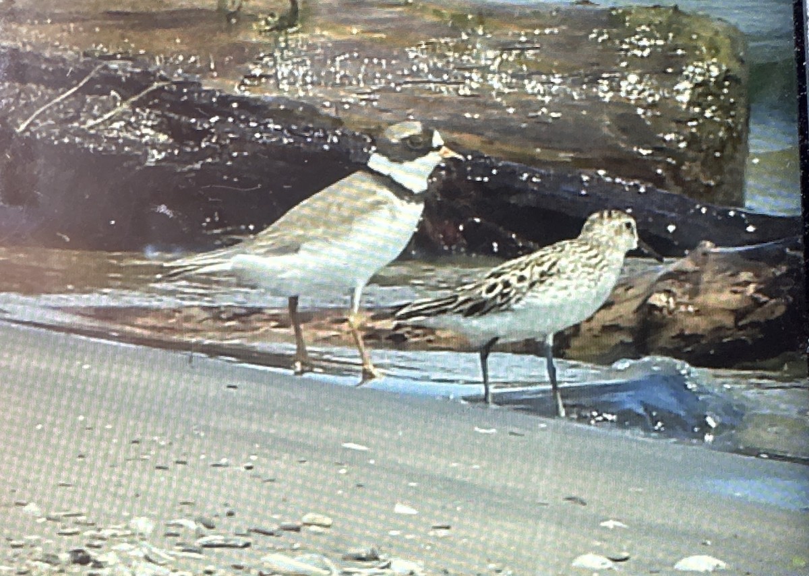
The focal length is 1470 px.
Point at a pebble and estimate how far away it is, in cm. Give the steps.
Pixel: (222, 542)
Opposite edges: (195, 541), (251, 543)
Apparent size = sqrt((251 - 195)^2 + (543 - 541)^2) = 56 px
Physical size ≈ 2.8 cm
Depth = focal length * physical size / apparent size = 1470 * 2.8 / 56 = 73.5 cm
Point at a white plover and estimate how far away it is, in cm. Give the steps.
Pixel: (337, 232)
Opposite edges: (165, 276), (446, 147)
Apparent size = sqrt((446 - 165)^2 + (276 - 147)^2) = 309 px
Physical size ≈ 16.2 cm
Depth = focal length * physical size / apparent size = 1470 * 16.2 / 309 = 77.1 cm
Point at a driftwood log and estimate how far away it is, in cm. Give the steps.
Pixel: (626, 323)
Opposite edges: (71, 329), (801, 306)
Apparent size = sqrt((801 - 71)^2 + (329 - 306)^2) = 730 px
Physical size ≈ 38.1 cm
Depth = focal length * physical size / apparent size = 1470 * 38.1 / 730 = 76.7 cm
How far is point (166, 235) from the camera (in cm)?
77.1
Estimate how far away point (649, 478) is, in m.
0.747
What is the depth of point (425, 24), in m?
0.789
